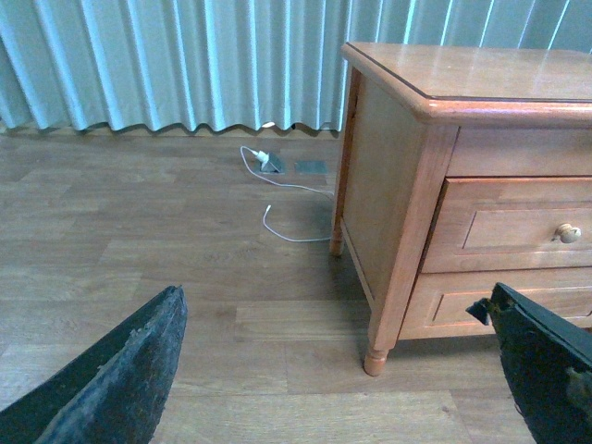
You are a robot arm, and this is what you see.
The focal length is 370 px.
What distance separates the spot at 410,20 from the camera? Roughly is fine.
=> Approx. 1431 millimetres.
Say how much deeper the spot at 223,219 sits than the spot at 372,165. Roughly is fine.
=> Approx. 514 millimetres.
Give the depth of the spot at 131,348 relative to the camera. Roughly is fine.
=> Approx. 73 millimetres.
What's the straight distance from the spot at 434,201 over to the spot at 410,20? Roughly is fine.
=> Approx. 1278 millimetres.
